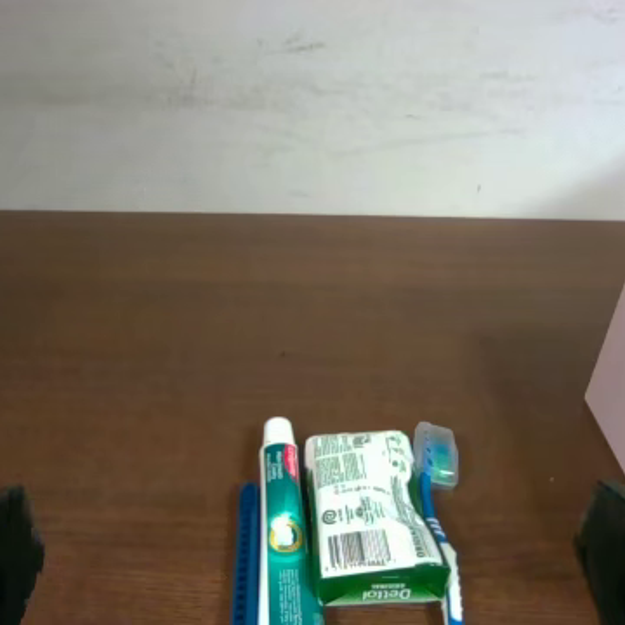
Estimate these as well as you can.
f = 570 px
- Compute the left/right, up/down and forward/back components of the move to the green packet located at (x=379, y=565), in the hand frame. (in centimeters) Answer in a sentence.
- In the tool frame, the green packet located at (x=379, y=565) is offset from the fingertips by 2.8cm to the right, 12.5cm down and 9.4cm forward.
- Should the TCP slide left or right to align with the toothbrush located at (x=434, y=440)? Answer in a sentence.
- Compared with the jaws, the toothbrush located at (x=434, y=440) is off to the right.
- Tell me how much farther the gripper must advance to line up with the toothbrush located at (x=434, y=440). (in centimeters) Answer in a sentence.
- The fingertips would come level with the toothbrush located at (x=434, y=440) after a forward move of 18.6cm.
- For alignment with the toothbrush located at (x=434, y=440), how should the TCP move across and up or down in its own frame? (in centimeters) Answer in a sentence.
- The in-plane displacement from the gripper axis to the toothbrush located at (x=434, y=440) amounts to 6.9cm to the right and 13.3cm down.
